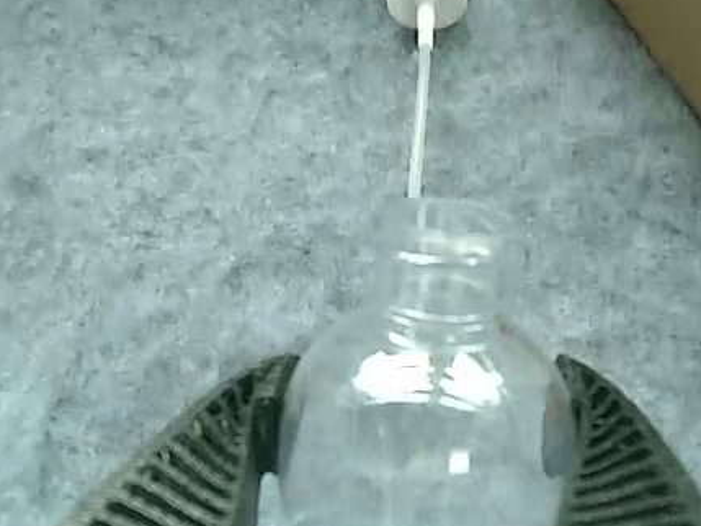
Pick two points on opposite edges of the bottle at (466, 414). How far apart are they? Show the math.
Physical size ≈ 4.4 cm
Opposite edges: (283, 414), (569, 414)
Size in the image = 569 - 283 = 286 px
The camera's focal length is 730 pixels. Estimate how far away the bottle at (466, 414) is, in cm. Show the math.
Depth = focal length * physical size / size in the image = 730 * 4.4 / 286 = 11.2 cm
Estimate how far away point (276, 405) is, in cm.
11.5
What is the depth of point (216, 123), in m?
0.225
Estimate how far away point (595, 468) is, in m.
0.098
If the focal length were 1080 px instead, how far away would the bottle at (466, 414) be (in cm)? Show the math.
Depth = focal length * physical size / size in the image = 1080 * 4.4 / 286 = 16.6 cm
